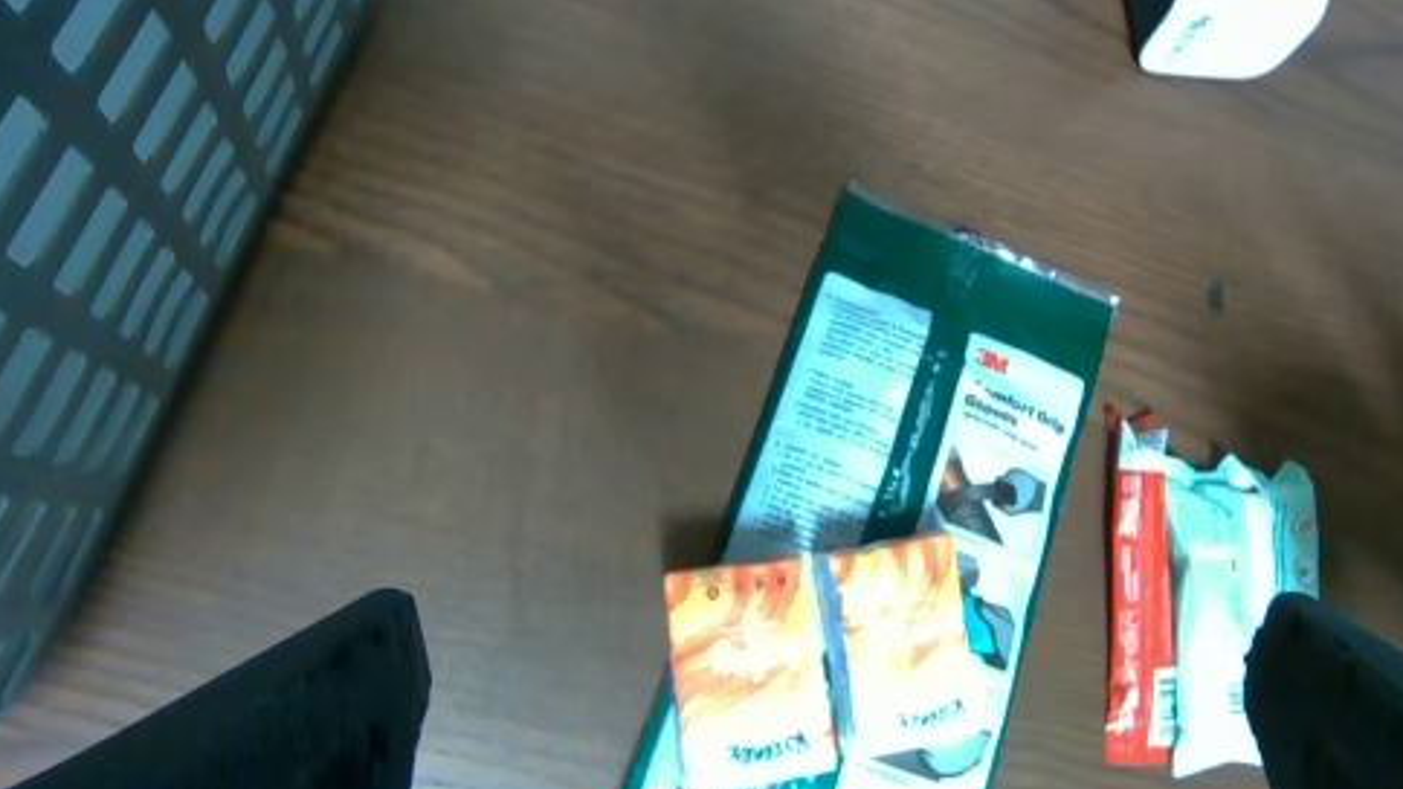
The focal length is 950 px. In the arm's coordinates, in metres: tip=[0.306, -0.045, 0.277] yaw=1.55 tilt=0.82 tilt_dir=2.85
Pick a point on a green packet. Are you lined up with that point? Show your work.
Green packet: at (929, 395)
Where the gripper would land if lowered straight down: (611, 629)
Error right in the image ≈ 0.126 m
Error up in the image ≈ 0.099 m
Image right, in the arm's axes = (cos(yaw), sin(yaw)) = (cos(1.55), sin(1.55)) = (0.021, 1.000)
Image up, in the arm's axes = (-sin(yaw), cos(yaw)) = (-1.000, 0.021)
Move = error right × image right + error up × image up = 0.126 × (0.021, 1.000) + 0.099 × (-1.000, 0.021) = (-0.096, 0.128) m
Goal = tip + move = (0.306, -0.045) + (-0.096, 0.128) = (0.210, 0.083) m
Length of the move = √((-0.096)² + 0.128²) = 0.160 m
Lined up (within 0.02 m)? 0.160 ≥ 0.02, so no
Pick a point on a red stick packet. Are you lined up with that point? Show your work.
Red stick packet: at (1143, 674)
Where the gripper would land if lowered straight down: (611, 629)
Error right in the image ≈ 0.220 m
Error up in the image ≈ -0.015 m
Image right, in the arm's axes = (cos(yaw), sin(yaw)) = (cos(1.55), sin(1.55)) = (0.021, 1.000)
Image up, in the arm's axes = (-sin(yaw), cos(yaw)) = (-1.000, 0.021)
Move = error right × image right + error up × image up = 0.220 × (0.021, 1.000) + (-0.015) × (-1.000, 0.021) = (0.020, 0.220) m
Goal = tip + move = (0.306, -0.045) + (0.020, 0.220) = (0.326, 0.175) m
Length of the move = √(0.020² + 0.220²) = 0.221 m
Lined up (within 0.02 m)? 0.221 ≥ 0.02, so no
